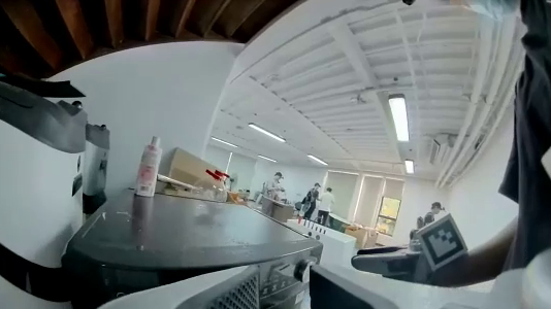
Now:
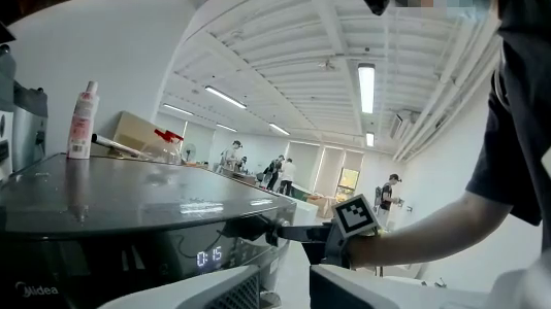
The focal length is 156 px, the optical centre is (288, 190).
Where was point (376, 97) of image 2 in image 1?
[410, 124]
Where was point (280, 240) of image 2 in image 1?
[304, 276]
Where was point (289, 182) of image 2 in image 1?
[326, 212]
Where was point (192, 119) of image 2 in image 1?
[236, 151]
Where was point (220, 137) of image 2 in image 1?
[261, 167]
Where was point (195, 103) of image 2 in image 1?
[239, 137]
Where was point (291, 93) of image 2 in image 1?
[327, 126]
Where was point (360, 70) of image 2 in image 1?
[391, 101]
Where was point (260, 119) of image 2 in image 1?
[299, 151]
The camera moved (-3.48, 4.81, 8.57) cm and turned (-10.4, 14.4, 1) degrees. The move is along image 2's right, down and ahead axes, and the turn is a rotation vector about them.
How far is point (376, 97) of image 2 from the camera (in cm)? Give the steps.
Same point in image 1: (410, 124)
Lens distortion: too large to triangulate
Estimated depth: about 238.5 cm
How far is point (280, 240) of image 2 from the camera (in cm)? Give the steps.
Same point in image 1: (304, 276)
Lens distortion: too large to triangulate
Estimated depth: about 33.6 cm
